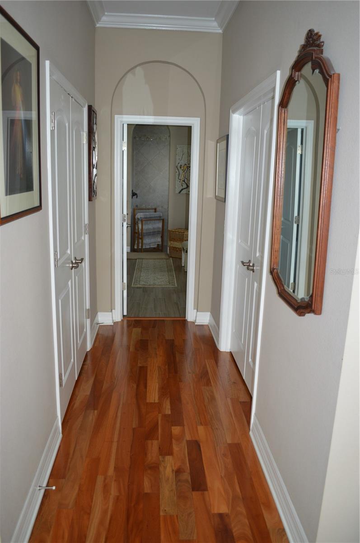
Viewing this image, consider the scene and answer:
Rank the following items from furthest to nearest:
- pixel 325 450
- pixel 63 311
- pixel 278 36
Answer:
pixel 63 311, pixel 278 36, pixel 325 450

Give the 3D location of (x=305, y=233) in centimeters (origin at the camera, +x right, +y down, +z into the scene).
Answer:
(54, -16, 186)

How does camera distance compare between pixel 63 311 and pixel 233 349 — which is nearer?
pixel 63 311

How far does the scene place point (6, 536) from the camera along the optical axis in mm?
1662

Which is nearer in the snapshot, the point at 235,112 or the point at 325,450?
the point at 325,450

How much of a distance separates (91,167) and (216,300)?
5.79 ft

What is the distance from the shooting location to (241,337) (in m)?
3.55

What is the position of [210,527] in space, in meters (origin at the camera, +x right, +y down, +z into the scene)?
(0.14, 1.20, 2.01)

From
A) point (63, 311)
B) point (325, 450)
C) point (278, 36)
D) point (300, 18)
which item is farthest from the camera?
point (63, 311)

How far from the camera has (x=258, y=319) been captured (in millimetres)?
2748

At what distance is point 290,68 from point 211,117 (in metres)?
2.27

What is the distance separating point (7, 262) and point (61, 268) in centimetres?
104

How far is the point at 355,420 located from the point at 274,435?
815 mm

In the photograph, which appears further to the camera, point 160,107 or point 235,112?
point 160,107

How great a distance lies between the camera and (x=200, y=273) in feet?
15.2

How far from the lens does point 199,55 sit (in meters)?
4.21

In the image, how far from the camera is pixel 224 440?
2.66 m

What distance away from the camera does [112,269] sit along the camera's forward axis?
4582mm

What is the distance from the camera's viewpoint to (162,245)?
8797 millimetres

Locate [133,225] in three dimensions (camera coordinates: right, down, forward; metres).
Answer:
(-0.92, -0.93, 8.60)

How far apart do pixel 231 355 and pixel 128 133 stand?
19.2ft

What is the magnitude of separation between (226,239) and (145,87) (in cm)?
179

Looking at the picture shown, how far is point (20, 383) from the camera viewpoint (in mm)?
1854
